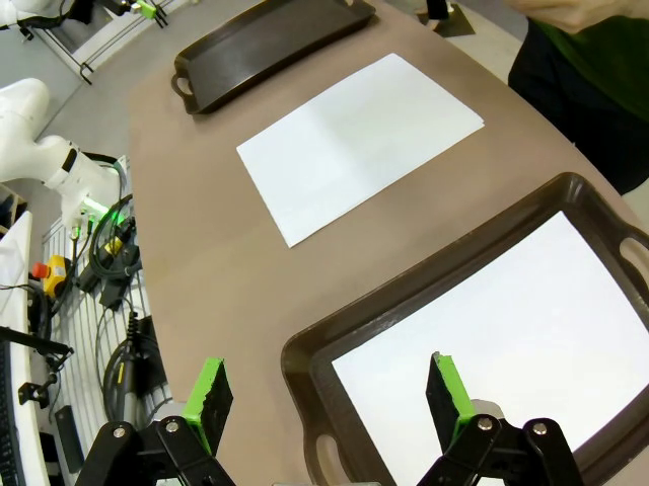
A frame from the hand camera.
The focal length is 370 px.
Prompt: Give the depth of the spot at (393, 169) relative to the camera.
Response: Maybe 0.437 meters.

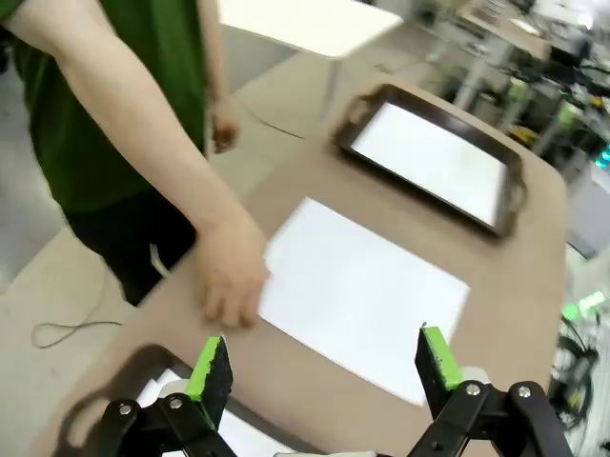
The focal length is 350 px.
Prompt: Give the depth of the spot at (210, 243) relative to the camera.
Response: Maybe 0.378 meters.

